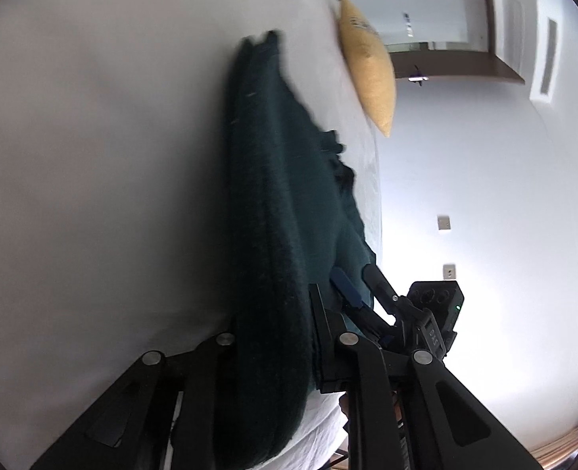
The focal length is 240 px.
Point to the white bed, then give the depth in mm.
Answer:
(95, 171), 88 mm

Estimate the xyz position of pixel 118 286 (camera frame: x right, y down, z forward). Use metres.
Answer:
(-0.083, 0.025, 0.097)

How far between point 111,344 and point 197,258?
7.4cm

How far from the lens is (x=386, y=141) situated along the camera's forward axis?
1.879m

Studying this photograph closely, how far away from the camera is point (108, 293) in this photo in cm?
9.2

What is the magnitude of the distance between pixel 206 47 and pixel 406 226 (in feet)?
5.774

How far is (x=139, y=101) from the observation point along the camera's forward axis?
10.7 centimetres

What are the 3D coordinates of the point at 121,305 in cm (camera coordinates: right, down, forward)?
(-8.2, 3.4, 9.7)

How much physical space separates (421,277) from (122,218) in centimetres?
175.6

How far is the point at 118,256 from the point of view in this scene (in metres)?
0.099

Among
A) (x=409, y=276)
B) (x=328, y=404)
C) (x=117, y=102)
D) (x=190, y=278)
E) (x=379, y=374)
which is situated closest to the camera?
(x=379, y=374)

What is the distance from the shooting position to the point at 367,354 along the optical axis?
0.231ft

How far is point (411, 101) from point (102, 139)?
2460mm

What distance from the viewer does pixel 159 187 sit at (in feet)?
0.399

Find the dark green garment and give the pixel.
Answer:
(277, 219)

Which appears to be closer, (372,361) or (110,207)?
(372,361)

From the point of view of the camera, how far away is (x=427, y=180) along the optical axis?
166.0 centimetres

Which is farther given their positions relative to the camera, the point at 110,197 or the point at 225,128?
the point at 225,128

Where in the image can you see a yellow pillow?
[369, 72]

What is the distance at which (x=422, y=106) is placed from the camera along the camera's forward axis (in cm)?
179.5
